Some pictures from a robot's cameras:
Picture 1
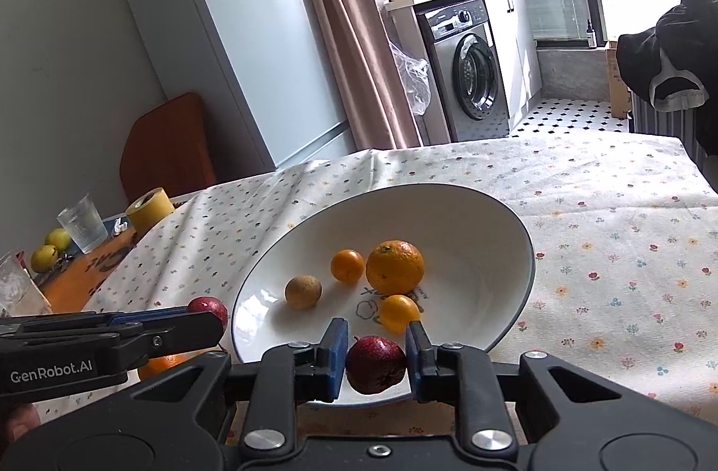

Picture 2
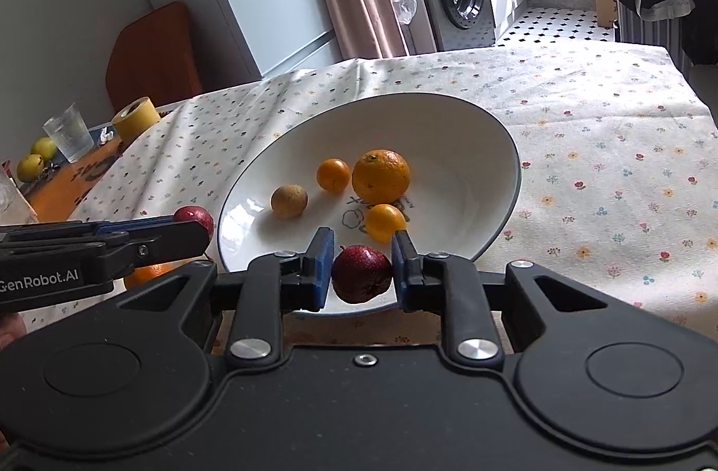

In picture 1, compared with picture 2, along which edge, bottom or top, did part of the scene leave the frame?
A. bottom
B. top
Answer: A
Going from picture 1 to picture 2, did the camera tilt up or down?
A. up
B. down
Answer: B
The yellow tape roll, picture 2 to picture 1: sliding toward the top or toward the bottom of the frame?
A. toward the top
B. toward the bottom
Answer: B
